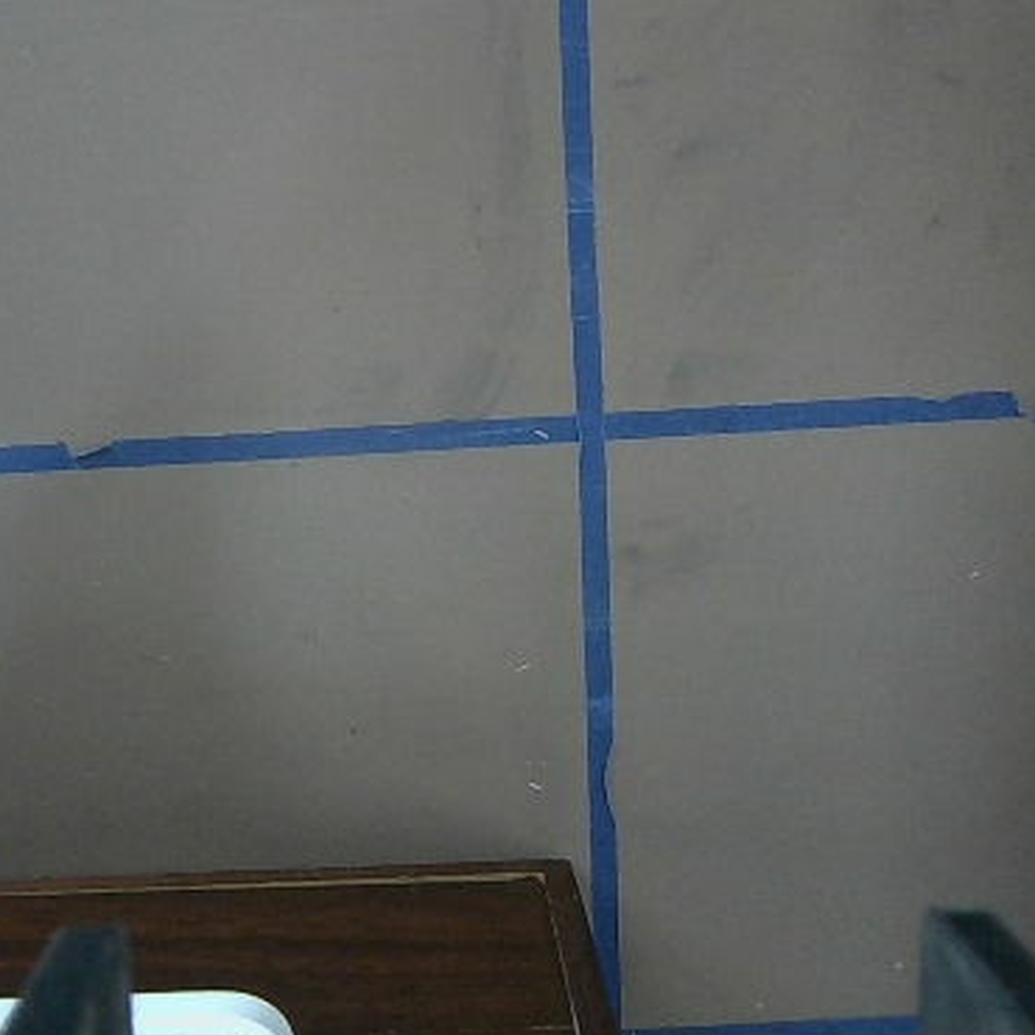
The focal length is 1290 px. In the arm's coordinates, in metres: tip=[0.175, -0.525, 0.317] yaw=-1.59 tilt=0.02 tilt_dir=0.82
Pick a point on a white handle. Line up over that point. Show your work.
White handle: pixel (169, 1016)
Spot straight below the gripper: (469, 561)
Gap right in the image ≈ -0.078 m
Gap up in the image ≈ -0.088 m
Image right, in the arm's axes = (cos(yaw), sin(yaw)) = (cos(-1.59), sin(-1.59)) = (-0.019, -1.000)
Image up, in the arm's axes = (-sin(yaw), cos(yaw)) = (1.000, -0.019)
Move = gap right * image right + gap up * image up = -0.078 * (-0.019, -1.000) + (-0.088) * (1.000, -0.019) = (-0.087, 0.080) m
Target = tip + move = (0.175, -0.525) + (-0.087, 0.080) = (0.088, -0.445) m
Length of the move = sqrt((-0.087)^2 + 0.080^2) = 0.118 m
Lined up before moving (within 0.02 m)? 0.118 >= 0.02, so no
